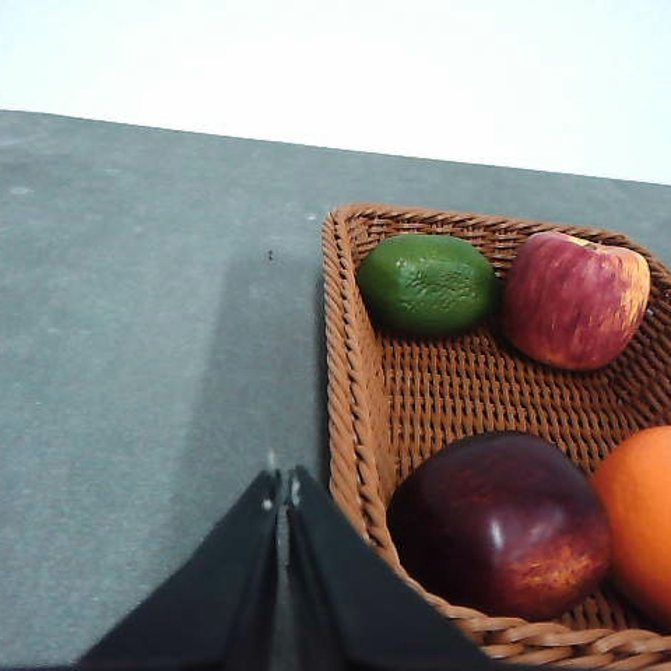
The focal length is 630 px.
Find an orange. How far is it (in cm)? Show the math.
Pixel: (668, 520)
Opposite edges: (655, 428), (655, 617)
Size in the image = 617 - 428 = 189 px
True size ≈ 6.6 cm
Depth = focal length * true size / size in the image = 630 * 6.6 / 189 = 22.0 cm
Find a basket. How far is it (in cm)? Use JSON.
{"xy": [348, 378], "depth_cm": 24.6}
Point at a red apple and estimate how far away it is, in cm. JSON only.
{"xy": [573, 298], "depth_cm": 32.1}
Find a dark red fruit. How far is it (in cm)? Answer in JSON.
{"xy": [502, 520], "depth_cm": 19.0}
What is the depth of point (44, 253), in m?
0.436
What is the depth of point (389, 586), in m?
0.083
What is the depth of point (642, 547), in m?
0.207
